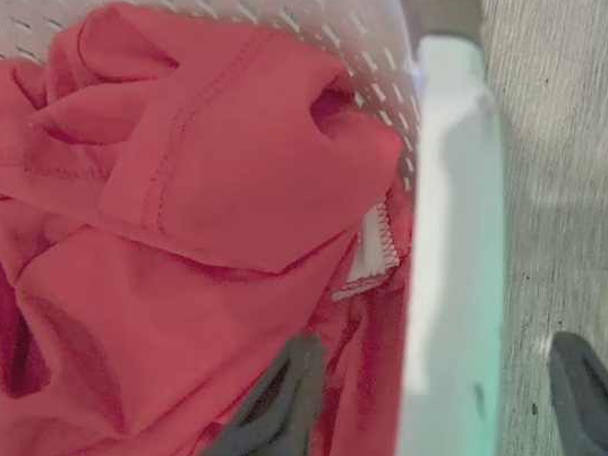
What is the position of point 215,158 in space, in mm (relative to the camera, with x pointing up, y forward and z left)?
(18, 157, 23)

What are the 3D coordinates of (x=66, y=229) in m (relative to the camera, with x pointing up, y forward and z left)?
(-0.001, 0.193, 0.073)

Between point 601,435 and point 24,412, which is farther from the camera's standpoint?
point 24,412

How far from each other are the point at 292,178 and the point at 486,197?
92mm

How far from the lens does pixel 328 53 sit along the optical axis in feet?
0.516

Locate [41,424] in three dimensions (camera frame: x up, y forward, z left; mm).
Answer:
(-62, 191, 81)

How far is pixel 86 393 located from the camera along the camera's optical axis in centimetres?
18.8

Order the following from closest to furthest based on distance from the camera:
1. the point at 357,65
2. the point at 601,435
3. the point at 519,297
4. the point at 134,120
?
1. the point at 601,435
2. the point at 357,65
3. the point at 134,120
4. the point at 519,297

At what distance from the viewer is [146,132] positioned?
0.522 ft

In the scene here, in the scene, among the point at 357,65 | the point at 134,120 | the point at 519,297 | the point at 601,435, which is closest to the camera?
the point at 601,435

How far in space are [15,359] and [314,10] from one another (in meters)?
0.148

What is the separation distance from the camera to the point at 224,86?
0.158m

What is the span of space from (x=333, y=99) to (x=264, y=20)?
28mm

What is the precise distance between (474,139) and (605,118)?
0.550ft

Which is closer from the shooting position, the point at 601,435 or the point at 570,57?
the point at 601,435

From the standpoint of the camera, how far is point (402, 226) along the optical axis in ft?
0.584

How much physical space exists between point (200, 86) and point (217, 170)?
2.3 cm

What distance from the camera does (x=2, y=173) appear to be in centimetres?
19.5

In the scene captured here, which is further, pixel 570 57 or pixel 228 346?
pixel 570 57

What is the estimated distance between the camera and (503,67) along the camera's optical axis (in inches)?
8.84

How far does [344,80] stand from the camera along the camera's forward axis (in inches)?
6.35

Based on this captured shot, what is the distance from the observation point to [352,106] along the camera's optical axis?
0.167m
